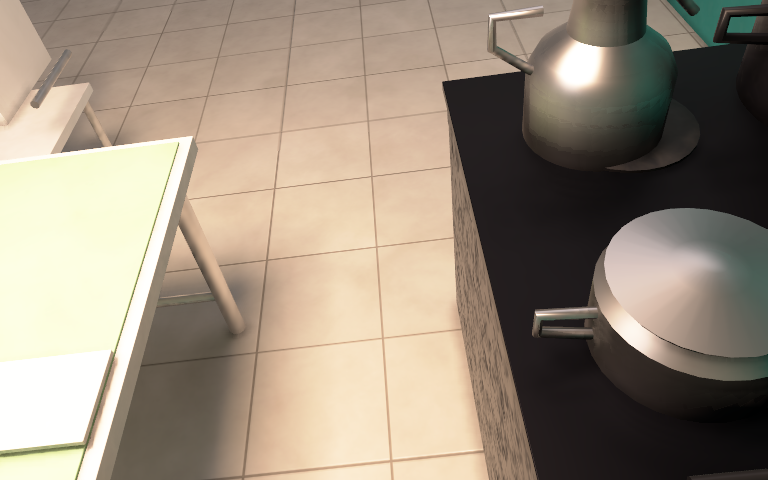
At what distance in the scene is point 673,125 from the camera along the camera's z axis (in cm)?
123.4

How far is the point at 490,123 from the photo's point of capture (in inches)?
52.48

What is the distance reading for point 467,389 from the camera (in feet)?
5.999

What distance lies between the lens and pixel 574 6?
42.77 inches

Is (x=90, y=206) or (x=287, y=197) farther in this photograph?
(x=287, y=197)

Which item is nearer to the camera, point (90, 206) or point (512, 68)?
point (90, 206)

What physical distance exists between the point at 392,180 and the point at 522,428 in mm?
1784

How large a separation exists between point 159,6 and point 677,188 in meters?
3.940

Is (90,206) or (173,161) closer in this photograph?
(90,206)

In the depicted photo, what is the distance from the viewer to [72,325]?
118.6 centimetres

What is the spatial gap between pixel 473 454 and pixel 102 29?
3668 millimetres

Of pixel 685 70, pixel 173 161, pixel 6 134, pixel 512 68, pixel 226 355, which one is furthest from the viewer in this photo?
pixel 512 68

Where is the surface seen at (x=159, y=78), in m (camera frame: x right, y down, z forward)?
(-1.262, -0.908, 3.413)

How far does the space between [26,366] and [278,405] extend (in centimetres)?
87.1

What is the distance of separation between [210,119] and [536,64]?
224.0cm

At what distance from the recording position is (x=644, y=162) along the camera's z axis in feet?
3.829

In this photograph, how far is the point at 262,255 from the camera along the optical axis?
2.329 m

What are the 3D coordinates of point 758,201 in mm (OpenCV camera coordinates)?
(665, -68, 1079)

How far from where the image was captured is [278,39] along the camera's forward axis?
3.584 meters

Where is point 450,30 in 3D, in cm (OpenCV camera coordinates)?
(37.5, -118.0, 342.3)

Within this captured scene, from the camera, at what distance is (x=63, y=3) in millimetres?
4362

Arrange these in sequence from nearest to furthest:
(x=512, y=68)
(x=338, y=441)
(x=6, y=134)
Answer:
(x=338, y=441) → (x=6, y=134) → (x=512, y=68)

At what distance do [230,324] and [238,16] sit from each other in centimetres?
254.4
